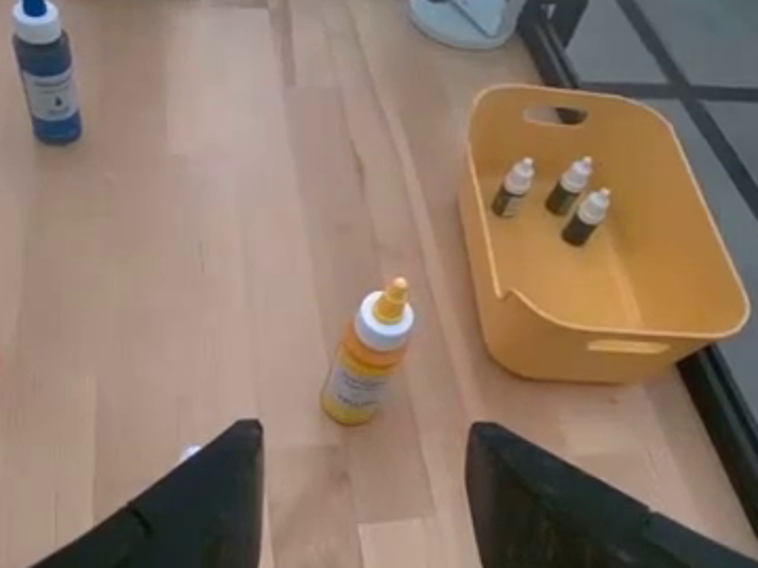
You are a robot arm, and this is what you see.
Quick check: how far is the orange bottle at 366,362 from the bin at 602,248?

Best guess: 26.1 centimetres.

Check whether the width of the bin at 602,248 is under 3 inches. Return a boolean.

false

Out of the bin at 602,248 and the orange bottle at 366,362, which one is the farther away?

I'd go with the bin.

